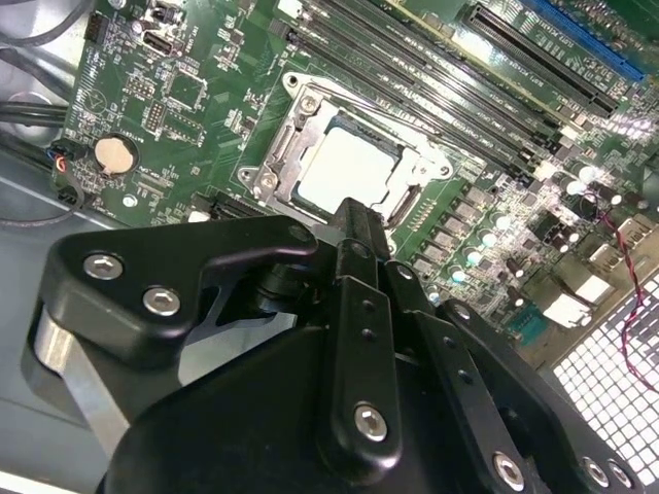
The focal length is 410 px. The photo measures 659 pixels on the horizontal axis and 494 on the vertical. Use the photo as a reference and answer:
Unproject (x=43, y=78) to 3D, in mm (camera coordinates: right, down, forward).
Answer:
(-156, -91, 221)

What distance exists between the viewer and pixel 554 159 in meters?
0.206

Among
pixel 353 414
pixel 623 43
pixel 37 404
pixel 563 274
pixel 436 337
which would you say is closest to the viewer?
pixel 353 414

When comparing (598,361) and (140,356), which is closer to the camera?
(140,356)

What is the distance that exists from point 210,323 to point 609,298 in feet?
0.768

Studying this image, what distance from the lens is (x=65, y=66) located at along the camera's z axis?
0.715 feet

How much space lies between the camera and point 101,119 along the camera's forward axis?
0.216 m

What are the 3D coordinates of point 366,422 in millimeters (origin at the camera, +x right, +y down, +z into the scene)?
(6, 28, 63)

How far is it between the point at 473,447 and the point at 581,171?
20.4cm

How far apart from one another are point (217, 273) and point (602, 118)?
22.5cm

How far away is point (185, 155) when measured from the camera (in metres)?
0.225

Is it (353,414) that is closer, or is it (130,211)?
(353,414)

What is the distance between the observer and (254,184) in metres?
0.228

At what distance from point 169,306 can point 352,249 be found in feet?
0.202

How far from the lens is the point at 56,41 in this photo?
212 mm

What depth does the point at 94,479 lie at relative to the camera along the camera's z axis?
0.127 metres

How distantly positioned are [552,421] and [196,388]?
7.5 cm

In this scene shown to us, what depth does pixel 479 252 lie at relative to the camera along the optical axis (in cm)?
25.1

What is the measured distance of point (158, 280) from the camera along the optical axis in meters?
0.075

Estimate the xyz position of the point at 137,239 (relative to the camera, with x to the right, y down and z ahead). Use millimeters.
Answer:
(-38, -1, 81)

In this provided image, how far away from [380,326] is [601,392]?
0.634 ft

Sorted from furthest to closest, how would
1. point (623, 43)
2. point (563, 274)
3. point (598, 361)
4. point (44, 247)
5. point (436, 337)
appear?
point (563, 274) > point (598, 361) > point (44, 247) > point (623, 43) > point (436, 337)
